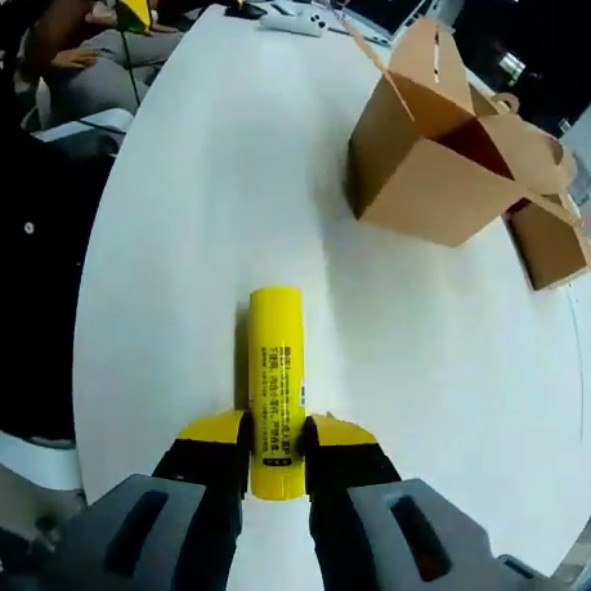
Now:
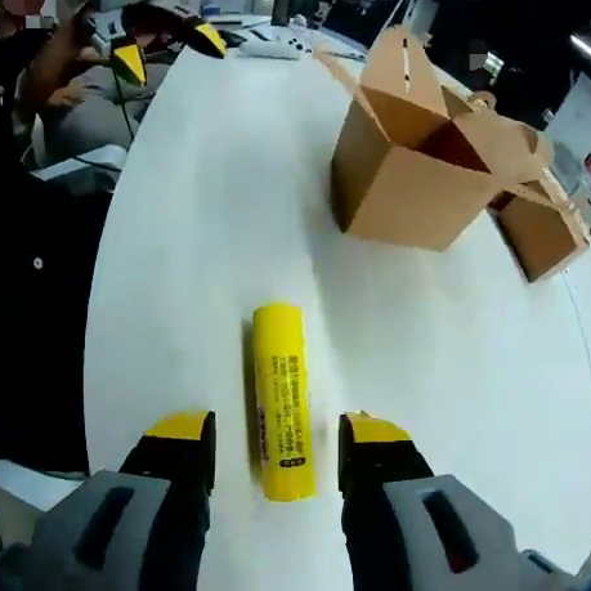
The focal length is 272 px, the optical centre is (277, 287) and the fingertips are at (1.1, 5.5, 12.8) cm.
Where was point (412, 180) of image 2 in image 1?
[435, 175]
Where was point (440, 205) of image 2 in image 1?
[459, 203]
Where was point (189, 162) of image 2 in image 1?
[198, 130]
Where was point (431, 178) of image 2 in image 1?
[455, 175]
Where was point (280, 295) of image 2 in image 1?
[282, 278]
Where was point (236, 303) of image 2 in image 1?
[237, 283]
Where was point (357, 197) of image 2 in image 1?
[376, 184]
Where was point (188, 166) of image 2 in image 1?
[196, 134]
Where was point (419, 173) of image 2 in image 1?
[444, 168]
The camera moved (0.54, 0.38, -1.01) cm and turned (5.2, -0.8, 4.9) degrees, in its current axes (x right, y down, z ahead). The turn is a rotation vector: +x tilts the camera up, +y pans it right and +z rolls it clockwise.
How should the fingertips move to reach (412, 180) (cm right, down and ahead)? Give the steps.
Same point in image 1: (435, 175)
Lens distortion: too large to triangulate
Depth ≈ 14.0 cm
Right of the camera ≈ 8.1 cm
Down from the camera ≈ -6.4 cm
Offset = (right, down, depth) - fingertips = (8.1, -6.4, 14.0) - (1.1, 5.5, 12.8) = (7.0, -11.9, 1.2) cm
If I closed now, would that point be between the fingertips? no
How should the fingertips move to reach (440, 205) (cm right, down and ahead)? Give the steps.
Same point in image 1: (459, 203)
Lens distortion: too large to triangulate
Depth ≈ 15.4 cm
Right of the camera ≈ 11.1 cm
Down from the camera ≈ -5.5 cm
Offset = (right, down, depth) - fingertips = (11.1, -5.5, 15.4) - (1.1, 5.5, 12.8) = (10.0, -11.0, 2.6) cm
If I closed now, would that point be between the fingertips? no
